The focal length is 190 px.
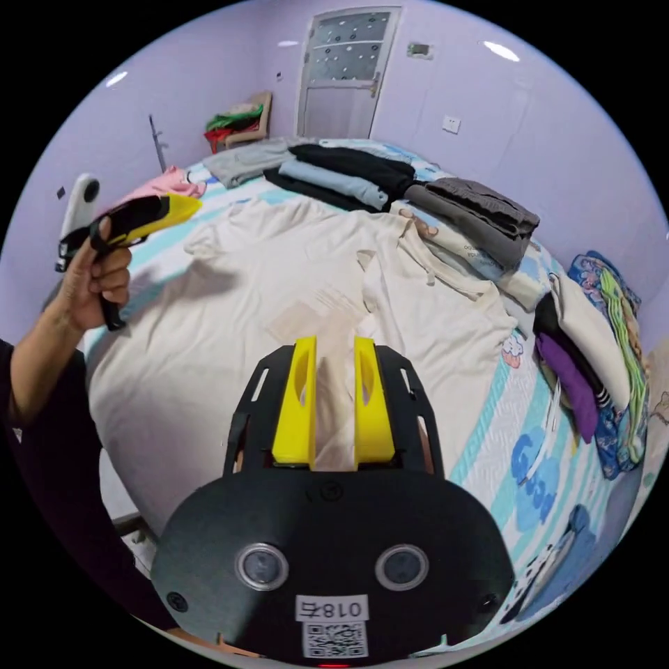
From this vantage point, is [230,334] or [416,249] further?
[416,249]

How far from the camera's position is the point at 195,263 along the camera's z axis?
21.3 centimetres

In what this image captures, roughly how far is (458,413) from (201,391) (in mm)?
265

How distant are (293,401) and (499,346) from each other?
0.293 meters

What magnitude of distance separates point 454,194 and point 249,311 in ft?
1.164

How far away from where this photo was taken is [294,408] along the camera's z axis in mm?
74

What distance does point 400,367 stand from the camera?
3.65 inches

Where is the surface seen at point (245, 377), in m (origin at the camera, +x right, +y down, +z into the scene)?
(-0.087, 0.035, 0.173)

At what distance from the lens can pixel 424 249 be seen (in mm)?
275

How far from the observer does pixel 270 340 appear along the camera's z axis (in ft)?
0.630

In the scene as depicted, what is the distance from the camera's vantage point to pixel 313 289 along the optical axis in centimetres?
22.8

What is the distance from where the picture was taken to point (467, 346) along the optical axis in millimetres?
219

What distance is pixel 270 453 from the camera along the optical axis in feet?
0.197

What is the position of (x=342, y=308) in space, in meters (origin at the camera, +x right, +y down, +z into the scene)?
(0.007, -0.036, 0.223)

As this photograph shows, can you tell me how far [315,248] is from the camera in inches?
10.28

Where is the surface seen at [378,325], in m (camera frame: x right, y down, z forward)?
(0.047, -0.016, 0.214)

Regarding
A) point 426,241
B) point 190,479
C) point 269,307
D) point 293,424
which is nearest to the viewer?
point 293,424

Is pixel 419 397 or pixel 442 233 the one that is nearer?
pixel 419 397

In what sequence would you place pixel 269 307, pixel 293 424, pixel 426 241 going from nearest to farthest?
pixel 293 424 < pixel 269 307 < pixel 426 241

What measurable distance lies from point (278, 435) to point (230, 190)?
502 mm

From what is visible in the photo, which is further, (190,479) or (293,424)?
(190,479)

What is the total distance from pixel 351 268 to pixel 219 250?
19.0 cm

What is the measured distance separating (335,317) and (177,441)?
0.207 meters
